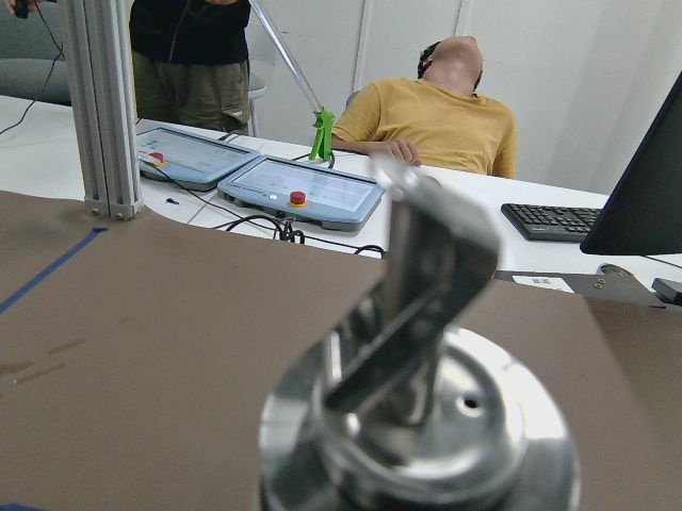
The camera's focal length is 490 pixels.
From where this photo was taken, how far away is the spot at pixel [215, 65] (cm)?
Around 153.8 cm.
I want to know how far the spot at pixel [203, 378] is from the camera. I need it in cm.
It's roughly 43.1 cm from the lens.
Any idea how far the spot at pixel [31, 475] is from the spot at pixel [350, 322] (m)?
approx 0.280 m
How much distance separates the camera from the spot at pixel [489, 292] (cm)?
The camera is 60.4 cm from the spot at pixel [489, 292].
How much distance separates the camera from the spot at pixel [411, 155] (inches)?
Maybe 48.8 in.
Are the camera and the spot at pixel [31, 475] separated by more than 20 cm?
yes
